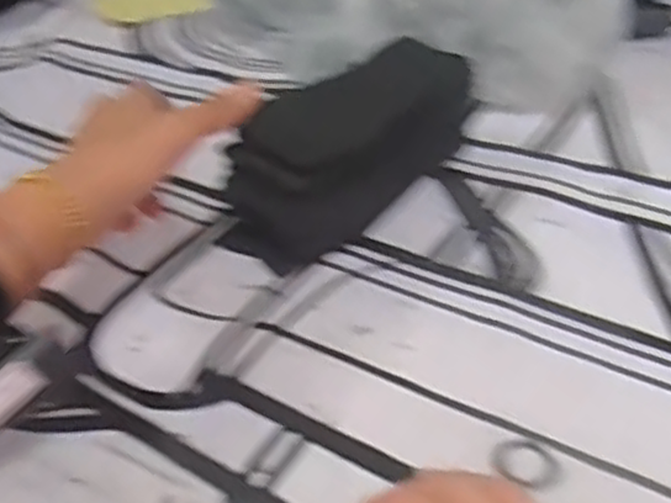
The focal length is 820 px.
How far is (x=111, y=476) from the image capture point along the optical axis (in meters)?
0.412

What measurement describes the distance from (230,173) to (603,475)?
288 millimetres

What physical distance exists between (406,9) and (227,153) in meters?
0.222

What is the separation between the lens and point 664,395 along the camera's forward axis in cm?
42.6

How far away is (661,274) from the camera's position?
19.86 inches

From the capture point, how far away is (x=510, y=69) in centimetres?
67.3

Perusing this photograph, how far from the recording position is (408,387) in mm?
446

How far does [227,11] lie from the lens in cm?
82.8

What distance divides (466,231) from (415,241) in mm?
35

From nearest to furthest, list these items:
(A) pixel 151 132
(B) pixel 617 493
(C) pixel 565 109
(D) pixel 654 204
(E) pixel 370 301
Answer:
(B) pixel 617 493
(A) pixel 151 132
(E) pixel 370 301
(D) pixel 654 204
(C) pixel 565 109

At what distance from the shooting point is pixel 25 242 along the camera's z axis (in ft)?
1.319

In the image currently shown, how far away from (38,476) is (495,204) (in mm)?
339

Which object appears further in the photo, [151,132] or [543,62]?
[543,62]

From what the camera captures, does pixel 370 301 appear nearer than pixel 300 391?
No

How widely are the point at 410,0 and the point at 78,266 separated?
332 mm

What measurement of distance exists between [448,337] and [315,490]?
0.419 feet

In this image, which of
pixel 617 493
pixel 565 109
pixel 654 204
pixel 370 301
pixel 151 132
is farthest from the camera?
pixel 565 109

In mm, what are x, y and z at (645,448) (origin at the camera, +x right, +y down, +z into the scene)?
(149, 95, 401)

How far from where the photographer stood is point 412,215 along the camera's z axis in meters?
0.573

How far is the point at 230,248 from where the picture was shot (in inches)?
21.84

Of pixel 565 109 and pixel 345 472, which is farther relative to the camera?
pixel 565 109

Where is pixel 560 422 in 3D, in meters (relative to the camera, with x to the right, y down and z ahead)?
(0.113, 0.086, 0.417)

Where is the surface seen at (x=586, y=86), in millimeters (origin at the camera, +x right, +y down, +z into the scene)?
(201, -132, 667)
